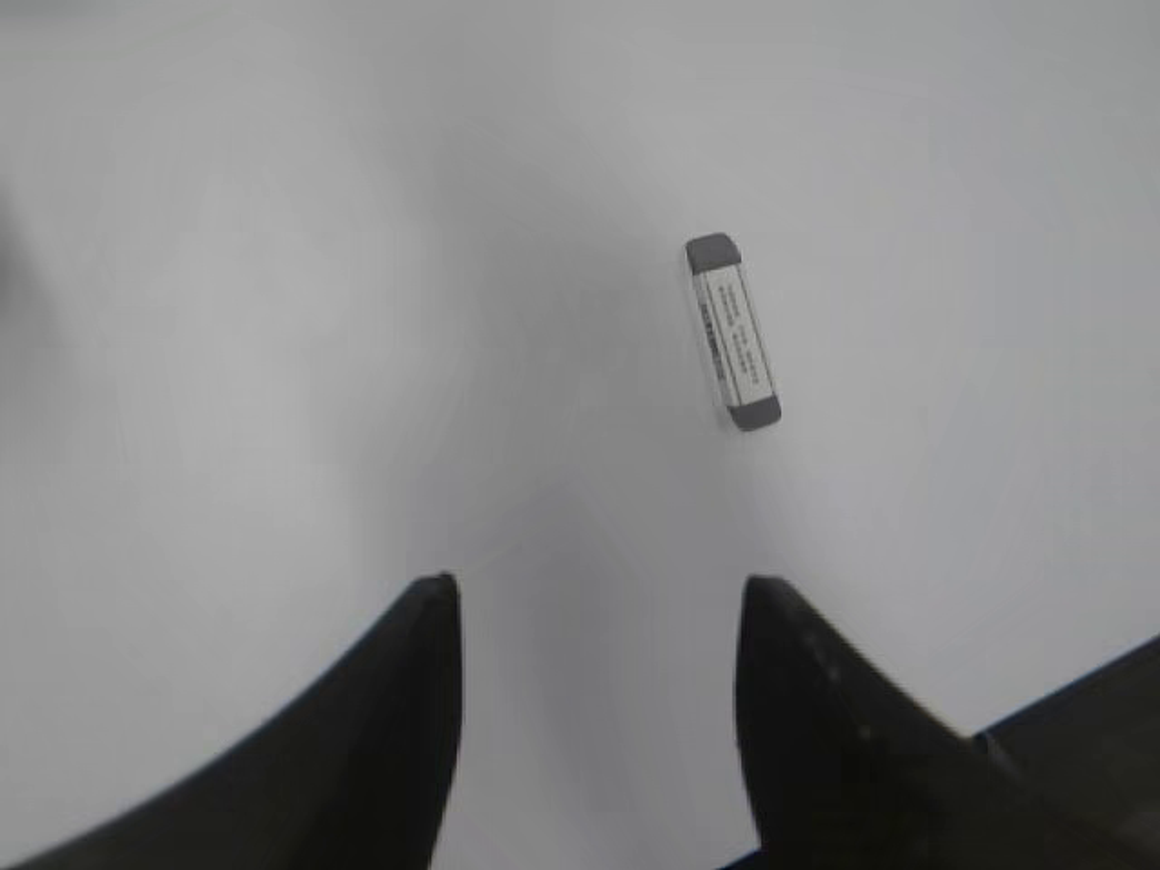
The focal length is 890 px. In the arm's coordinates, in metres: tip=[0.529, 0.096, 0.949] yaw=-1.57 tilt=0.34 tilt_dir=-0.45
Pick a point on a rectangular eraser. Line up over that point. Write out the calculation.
Rectangular eraser: pixel (715, 258)
Going straight down, the gripper lands at: (509, 475)
Offset right in the picture ≈ 0.067 m
Offset up in the picture ≈ 0.072 m
Picture right, in the arm's axes = (cos(yaw), sin(yaw)) = (cos(-1.57), sin(-1.57)) = (0.001, -1.000)
Picture up, in the arm's axes = (-sin(yaw), cos(yaw)) = (1.000, 0.001)
Move = offset right × picture right + offset up × picture up = 0.067 × (0.001, -1.000) + 0.072 × (1.000, 0.001) = (0.072, -0.067) m
Target = tip + move = (0.529, 0.096) + (0.072, -0.067) = (0.601, 0.029) m
Distance to move = √(0.072² + (-0.067)²) = 0.098 m
Lined up already (within 0.02 m)? 0.098 ≥ 0.02, so no
